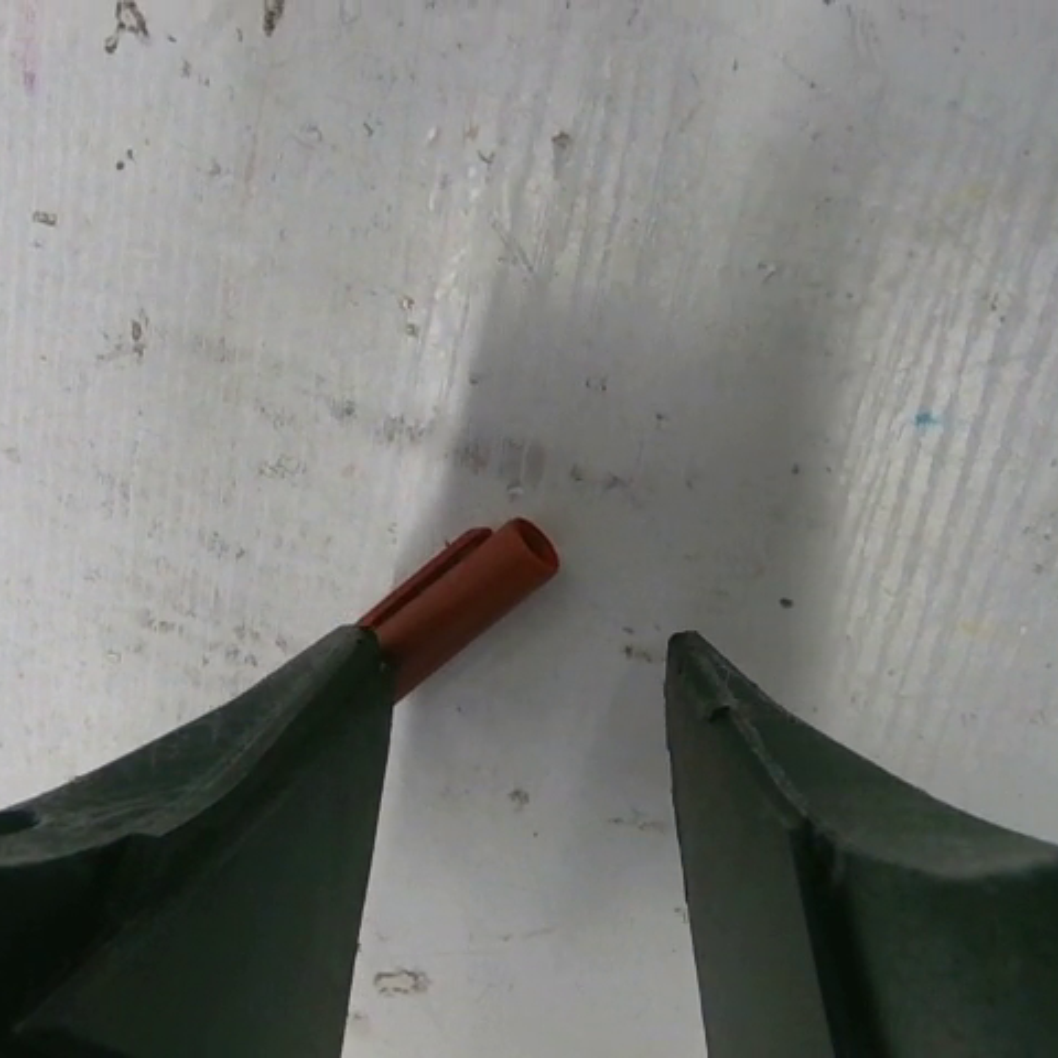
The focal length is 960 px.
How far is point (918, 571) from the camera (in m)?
0.145
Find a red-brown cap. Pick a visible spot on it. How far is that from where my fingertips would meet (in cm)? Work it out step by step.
Where the fingertips would meet: pixel (519, 649), depth ≈ 14.9 cm
Red-brown cap: pixel (468, 596), depth ≈ 15.0 cm
Ahead = object depth - fingertip depth = 15.0 - 14.9 = 0.1 cm
Right of the fingertips ≈ -0.8 cm
Down from the fingertips ≈ -0.8 cm
Distance = √(ahead² + right² + down²) = √(0.1² + (-0.8)² + (-0.8)²) = 1.1 cm
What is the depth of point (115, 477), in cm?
16.2
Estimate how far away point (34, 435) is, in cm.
16.2
